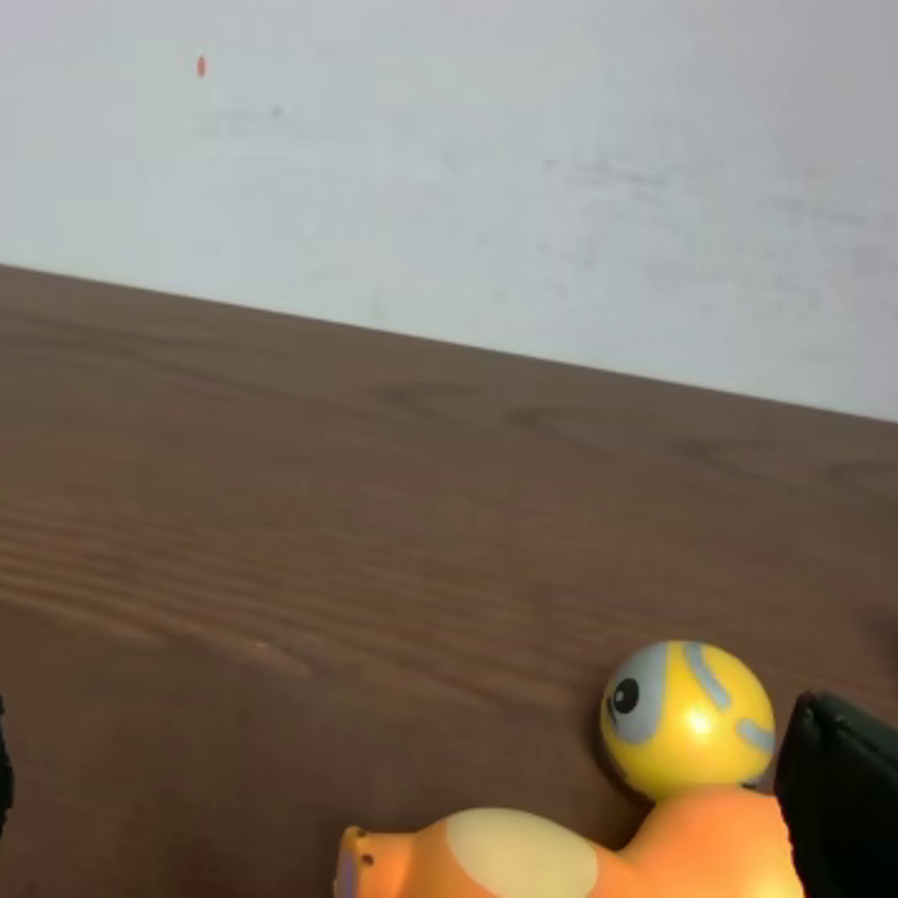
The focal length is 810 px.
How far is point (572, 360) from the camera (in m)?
0.614
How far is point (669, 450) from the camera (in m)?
0.520
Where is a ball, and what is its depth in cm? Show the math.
Pixel: (684, 709)
Opposite edges: (603, 730), (770, 702)
Span in the image = sqrt((770 - 603)**2 + (730 - 702)**2) = 169 px
True span ~ 5.6 cm
Distance from the camera = focal length * true span / span in the image = 810 * 5.6 / 169 = 26.8 cm
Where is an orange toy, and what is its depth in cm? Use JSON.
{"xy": [707, 851], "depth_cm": 21.3}
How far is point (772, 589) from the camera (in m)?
0.411
